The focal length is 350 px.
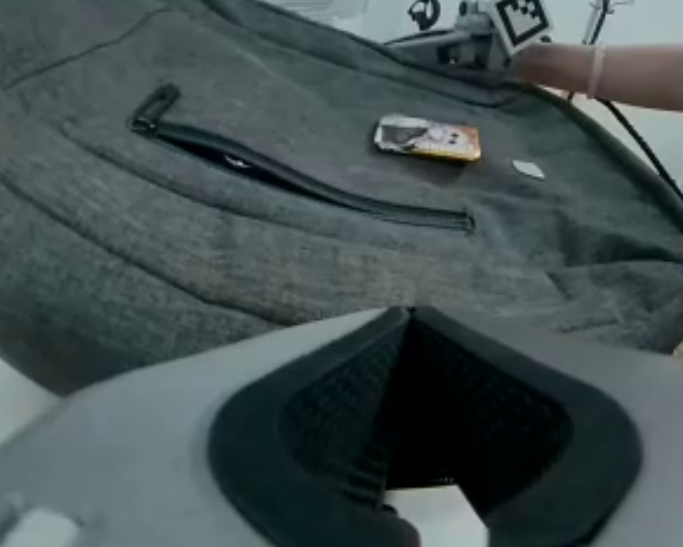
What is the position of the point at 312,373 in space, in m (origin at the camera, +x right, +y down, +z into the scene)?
(-0.007, 0.022, 0.083)

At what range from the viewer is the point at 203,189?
133 mm

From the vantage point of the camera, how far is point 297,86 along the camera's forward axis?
0.219m

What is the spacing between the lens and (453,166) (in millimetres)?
207

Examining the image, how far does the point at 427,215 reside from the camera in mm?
166

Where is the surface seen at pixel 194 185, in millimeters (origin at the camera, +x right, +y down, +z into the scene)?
(-57, -31, 132)

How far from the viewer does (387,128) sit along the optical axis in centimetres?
22.2

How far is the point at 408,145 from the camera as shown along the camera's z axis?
211 mm

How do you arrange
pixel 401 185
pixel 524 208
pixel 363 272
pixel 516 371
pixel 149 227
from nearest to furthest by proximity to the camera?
1. pixel 516 371
2. pixel 149 227
3. pixel 363 272
4. pixel 524 208
5. pixel 401 185

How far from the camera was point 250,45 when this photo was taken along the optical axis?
229 mm

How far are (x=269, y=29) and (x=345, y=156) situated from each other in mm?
172

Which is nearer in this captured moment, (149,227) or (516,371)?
(516,371)

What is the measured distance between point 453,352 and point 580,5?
3.307 metres

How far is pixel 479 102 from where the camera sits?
27.6 cm

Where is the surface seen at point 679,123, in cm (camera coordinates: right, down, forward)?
(312.0, -111.4, 219.7)

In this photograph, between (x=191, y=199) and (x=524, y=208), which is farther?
(x=524, y=208)

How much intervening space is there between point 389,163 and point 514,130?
4.90 inches

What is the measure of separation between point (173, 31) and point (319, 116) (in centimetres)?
10.7

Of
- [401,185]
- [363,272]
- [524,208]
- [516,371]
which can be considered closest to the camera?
[516,371]

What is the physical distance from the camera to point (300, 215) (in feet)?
0.470

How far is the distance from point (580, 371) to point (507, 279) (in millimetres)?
73

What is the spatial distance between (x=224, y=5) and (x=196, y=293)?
10.85 inches
